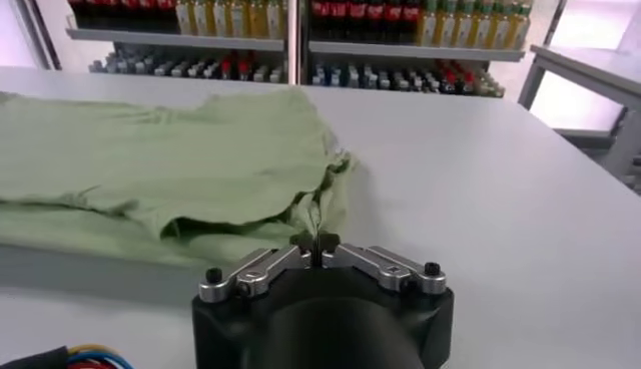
Input: What is the depth value of the spot at (368, 70)? Use m. Leave out the unit.
Output: 1.43
Input: What's the z-distance of the spot at (118, 46) from the camera? Use m. Leave out the unit.
Output: 1.57
Input: How long would a straight line from the spot at (322, 78) to the spot at (543, 224) be? Use m. Leave out the unit.
Output: 1.24
Input: How far back from the spot at (587, 66) is the spot at (296, 72) along the optical axis? Use m. Leave out the unit.
Output: 0.46
Input: In terms of depth, which comes first from the camera: the spot at (346, 131) or the spot at (543, 224)?
Output: spot at (543, 224)
